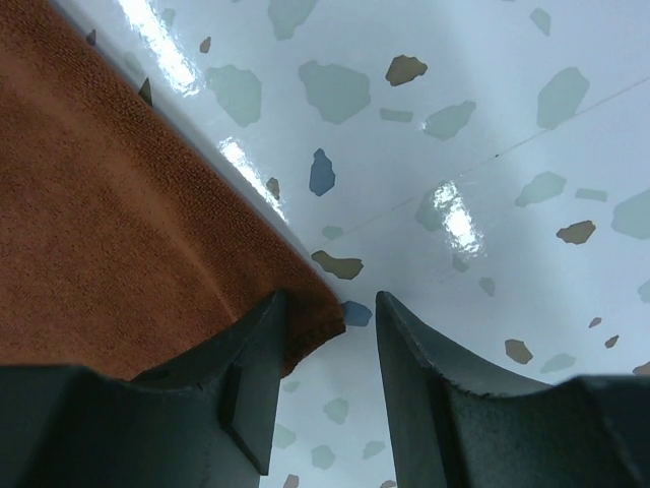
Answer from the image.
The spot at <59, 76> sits 12.6 centimeters from the camera.
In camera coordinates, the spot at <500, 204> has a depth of 13.9 centimeters.
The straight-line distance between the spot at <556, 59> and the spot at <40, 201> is 18.1 centimeters.
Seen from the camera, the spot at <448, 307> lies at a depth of 15.5 centimeters.
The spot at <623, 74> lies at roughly 12.0 centimeters from the camera.
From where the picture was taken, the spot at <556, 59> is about 12.0 centimeters away.
